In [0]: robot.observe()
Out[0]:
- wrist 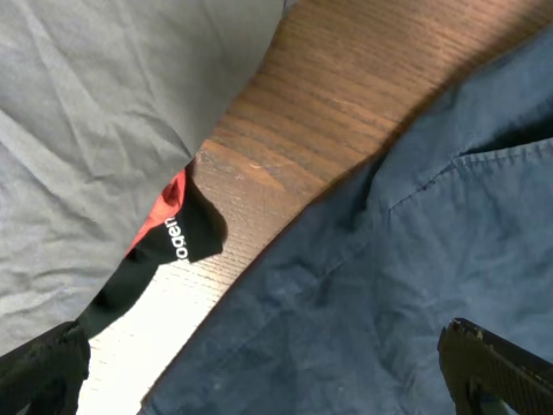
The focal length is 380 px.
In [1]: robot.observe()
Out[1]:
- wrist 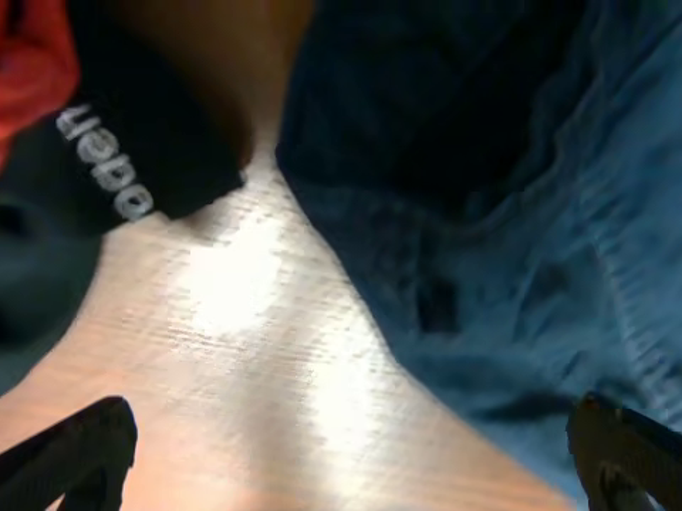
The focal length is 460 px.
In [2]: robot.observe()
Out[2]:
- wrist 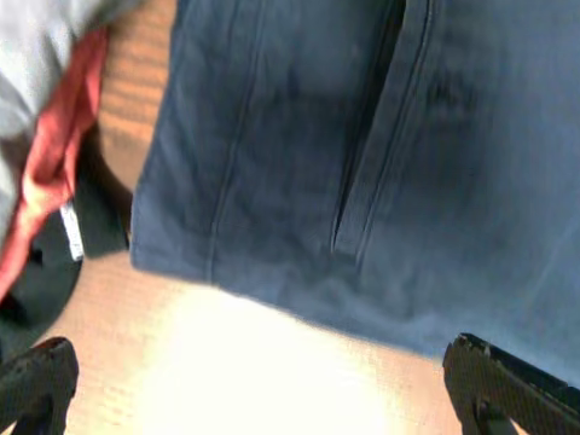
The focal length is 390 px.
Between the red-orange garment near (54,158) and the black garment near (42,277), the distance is 6.8 cm.
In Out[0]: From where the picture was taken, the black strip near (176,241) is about 22.9 cm away.
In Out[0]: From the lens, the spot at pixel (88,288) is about 19.4 cm away.
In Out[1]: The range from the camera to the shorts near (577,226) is 13.8 cm.
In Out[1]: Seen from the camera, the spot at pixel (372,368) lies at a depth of 15.8 cm.
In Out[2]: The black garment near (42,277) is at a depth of 20.3 cm.
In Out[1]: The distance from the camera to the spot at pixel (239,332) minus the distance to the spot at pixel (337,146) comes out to 2.5 cm.
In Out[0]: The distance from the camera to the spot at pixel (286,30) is 24.2 cm.
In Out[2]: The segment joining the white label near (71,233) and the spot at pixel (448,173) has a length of 19.6 cm.
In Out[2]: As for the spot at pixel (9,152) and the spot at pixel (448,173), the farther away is the spot at pixel (448,173).
